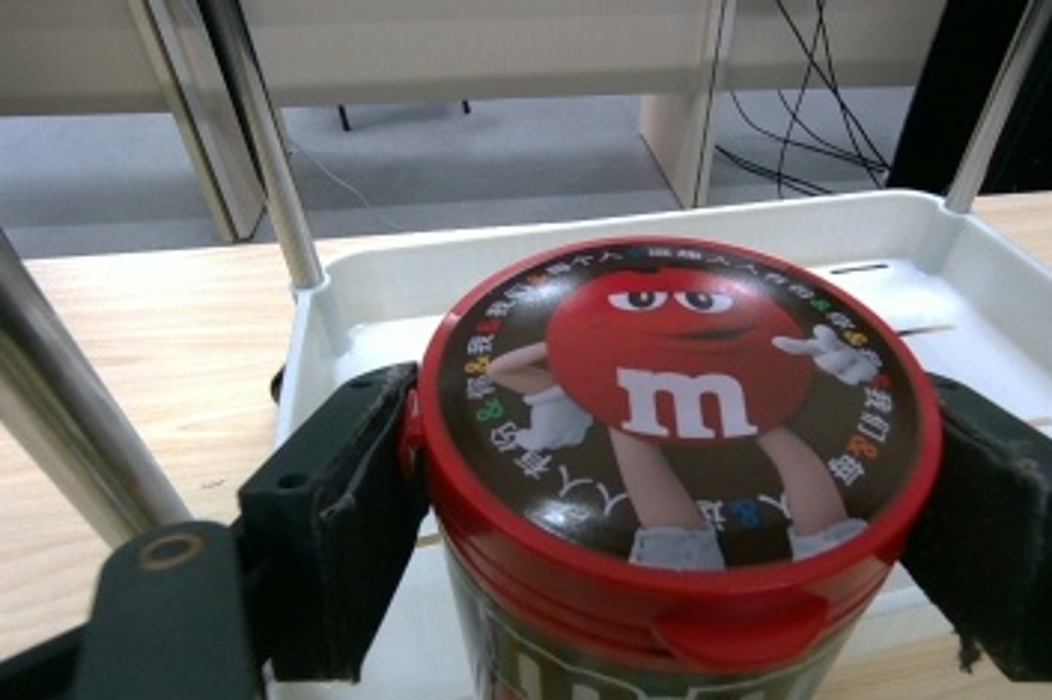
### Could you tell me whether the red lid would fit into a gap 1 in wide? Return a boolean.
false

